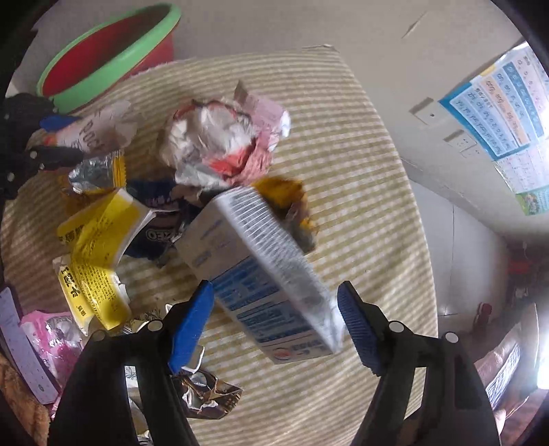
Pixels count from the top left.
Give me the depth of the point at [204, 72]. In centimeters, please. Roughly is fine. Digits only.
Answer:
17
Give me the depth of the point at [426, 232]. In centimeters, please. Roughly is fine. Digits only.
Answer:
77
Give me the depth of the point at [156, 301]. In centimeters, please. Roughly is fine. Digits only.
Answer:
14
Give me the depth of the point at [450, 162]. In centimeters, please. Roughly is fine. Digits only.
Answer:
56
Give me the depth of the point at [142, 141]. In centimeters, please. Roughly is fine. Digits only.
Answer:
15
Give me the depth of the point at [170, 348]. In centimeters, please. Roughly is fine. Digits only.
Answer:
6
